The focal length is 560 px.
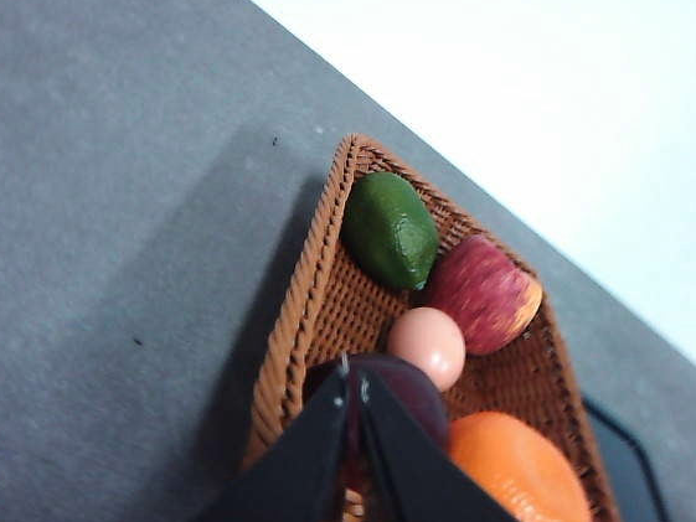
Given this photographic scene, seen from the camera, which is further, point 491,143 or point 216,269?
point 491,143

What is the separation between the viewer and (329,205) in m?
0.295

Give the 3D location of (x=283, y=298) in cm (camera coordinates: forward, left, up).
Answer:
(32.5, 3.7, -2.1)

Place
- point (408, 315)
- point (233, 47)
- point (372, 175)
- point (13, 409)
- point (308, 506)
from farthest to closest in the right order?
point (233, 47) → point (372, 175) → point (408, 315) → point (13, 409) → point (308, 506)

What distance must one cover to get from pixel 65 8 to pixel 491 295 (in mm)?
342

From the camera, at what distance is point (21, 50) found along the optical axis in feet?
1.063

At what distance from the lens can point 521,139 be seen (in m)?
0.724

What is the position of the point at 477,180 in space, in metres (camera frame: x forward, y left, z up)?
(0.760, -0.175, 0.110)

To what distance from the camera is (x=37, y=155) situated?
0.914 ft

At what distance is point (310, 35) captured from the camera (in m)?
0.679

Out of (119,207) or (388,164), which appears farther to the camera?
(388,164)

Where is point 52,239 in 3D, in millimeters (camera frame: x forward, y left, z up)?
(251, 130, 9)

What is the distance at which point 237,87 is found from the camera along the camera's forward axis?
0.476 metres

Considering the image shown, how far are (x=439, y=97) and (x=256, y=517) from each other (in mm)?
686

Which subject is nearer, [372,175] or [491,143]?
[372,175]

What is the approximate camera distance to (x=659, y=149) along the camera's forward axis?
2.341ft

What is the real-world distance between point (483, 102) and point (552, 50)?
0.097 m

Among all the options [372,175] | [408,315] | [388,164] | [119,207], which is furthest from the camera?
[388,164]

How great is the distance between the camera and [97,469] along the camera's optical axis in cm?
19.9

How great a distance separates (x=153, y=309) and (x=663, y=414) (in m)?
0.584

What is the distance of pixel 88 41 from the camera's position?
0.375 meters

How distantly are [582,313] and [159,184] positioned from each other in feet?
1.762

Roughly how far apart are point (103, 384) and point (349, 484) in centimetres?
13.1
